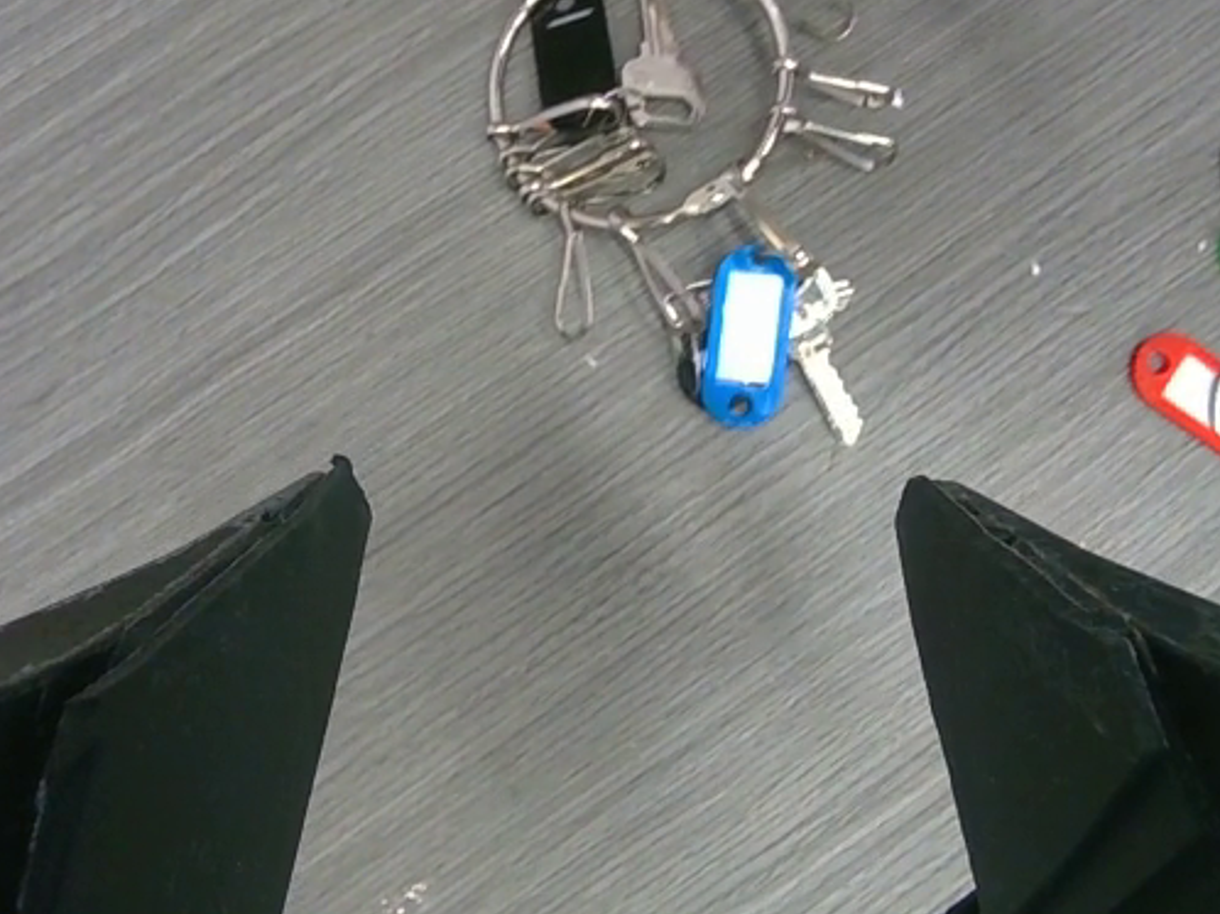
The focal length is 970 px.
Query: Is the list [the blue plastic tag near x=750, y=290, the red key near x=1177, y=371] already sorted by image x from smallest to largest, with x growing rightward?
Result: yes
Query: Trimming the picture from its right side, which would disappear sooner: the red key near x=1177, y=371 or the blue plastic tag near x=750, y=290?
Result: the red key
